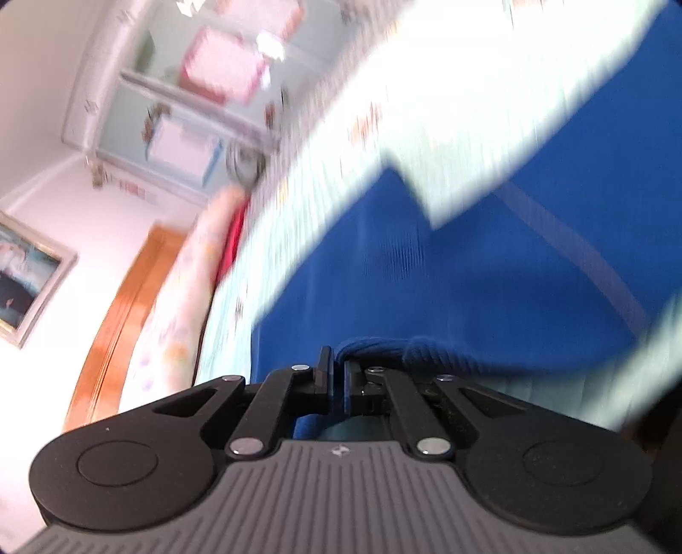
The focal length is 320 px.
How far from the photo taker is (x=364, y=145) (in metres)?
0.51

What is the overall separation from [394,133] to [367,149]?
75 mm

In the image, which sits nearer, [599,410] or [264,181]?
[599,410]

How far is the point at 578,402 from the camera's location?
4.60 inches

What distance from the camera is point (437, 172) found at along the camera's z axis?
0.30m

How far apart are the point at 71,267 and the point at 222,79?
1.73 meters

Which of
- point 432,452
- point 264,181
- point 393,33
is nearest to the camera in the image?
point 432,452

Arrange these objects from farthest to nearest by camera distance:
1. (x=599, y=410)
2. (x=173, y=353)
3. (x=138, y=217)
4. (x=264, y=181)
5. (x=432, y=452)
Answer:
(x=138, y=217) > (x=264, y=181) > (x=173, y=353) > (x=599, y=410) > (x=432, y=452)

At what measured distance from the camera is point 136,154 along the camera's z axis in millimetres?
2219

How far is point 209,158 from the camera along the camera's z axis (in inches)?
94.13

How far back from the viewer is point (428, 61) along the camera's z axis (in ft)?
1.38

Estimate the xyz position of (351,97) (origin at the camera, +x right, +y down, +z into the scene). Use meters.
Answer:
(0.019, -0.484, 0.750)

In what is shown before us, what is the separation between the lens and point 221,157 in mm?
2404

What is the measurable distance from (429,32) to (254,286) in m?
0.71

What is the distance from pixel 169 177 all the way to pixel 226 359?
7.692 ft

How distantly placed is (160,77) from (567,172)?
2799 millimetres

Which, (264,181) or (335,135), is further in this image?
(264,181)

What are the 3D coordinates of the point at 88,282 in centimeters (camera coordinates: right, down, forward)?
(-148.2, 1.6, 141.1)

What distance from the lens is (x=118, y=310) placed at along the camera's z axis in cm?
128.7

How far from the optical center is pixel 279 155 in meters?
1.49

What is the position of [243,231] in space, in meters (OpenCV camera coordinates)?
(-0.502, -0.243, 1.526)

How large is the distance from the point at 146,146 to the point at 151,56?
80.2 centimetres

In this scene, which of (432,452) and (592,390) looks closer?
(432,452)
